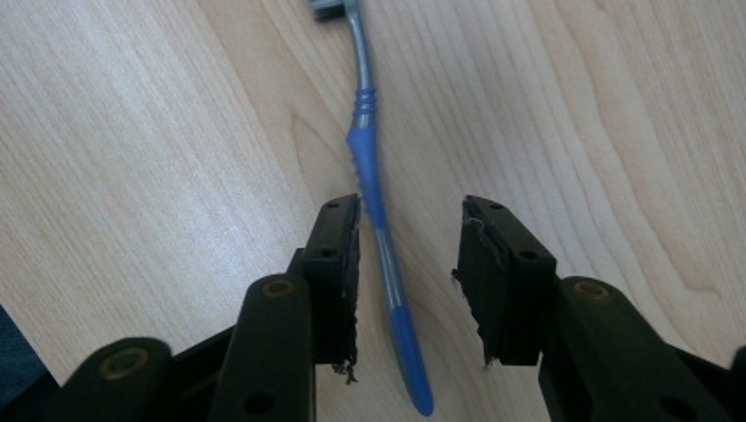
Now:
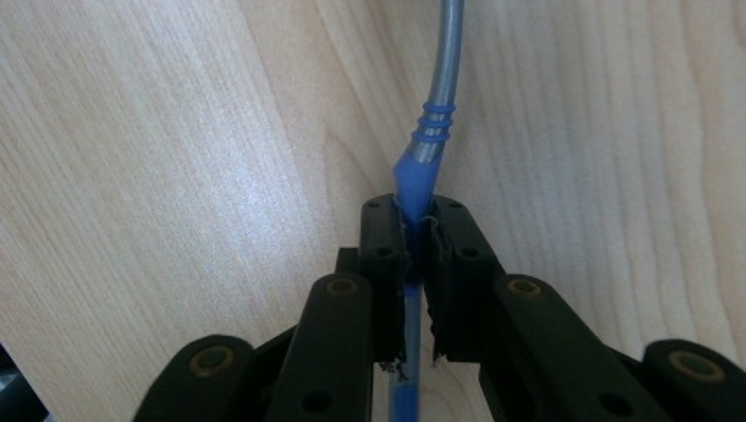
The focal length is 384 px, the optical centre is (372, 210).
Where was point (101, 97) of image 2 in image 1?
[105, 110]
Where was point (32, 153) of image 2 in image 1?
[50, 163]
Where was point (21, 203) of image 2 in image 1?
[42, 207]
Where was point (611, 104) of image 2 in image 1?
[514, 64]
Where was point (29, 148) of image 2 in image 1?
[47, 159]
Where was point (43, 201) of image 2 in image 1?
[60, 203]
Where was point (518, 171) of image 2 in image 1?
[452, 126]
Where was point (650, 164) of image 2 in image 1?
[556, 107]
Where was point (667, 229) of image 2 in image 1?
[584, 159]
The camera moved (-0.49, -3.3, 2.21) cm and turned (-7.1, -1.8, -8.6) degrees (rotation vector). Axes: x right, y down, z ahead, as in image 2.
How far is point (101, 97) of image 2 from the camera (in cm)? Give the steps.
In image 1: (105, 110)
Lens distortion: small
Without the rotation = (105, 110) rotated by (7.1, 1.8, 8.6) degrees = (132, 20)
Shift in y = 20 - 97 = -77 px
Pixels from centre = 20 - 210 = -190 px
Depth = (focal length * move down - pixels from centre * move ahead) / shift = (384 * (-3.3) - (-190) * 2.21) / (-77) = (-1267.2 - (-419.9)) / (-77) = -847.3 / (-77) = 11.0 cm
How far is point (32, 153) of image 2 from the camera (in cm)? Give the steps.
In image 1: (50, 163)
Lens distortion: small
Without the rotation = (50, 163) rotated by (7.1, 1.8, 8.6) degrees = (75, 68)
Shift in y = 68 - 153 = -85 px
Pixels from centre = 68 - 210 = -142 px
Depth = (focal length * move down - pixels from centre * move ahead) / shift = (384 * (-3.3) - (-142) * 2.21) / (-85) = (-1267.2 - (-313.82)) / (-85) = -953.38 / (-85) = 11.2 cm
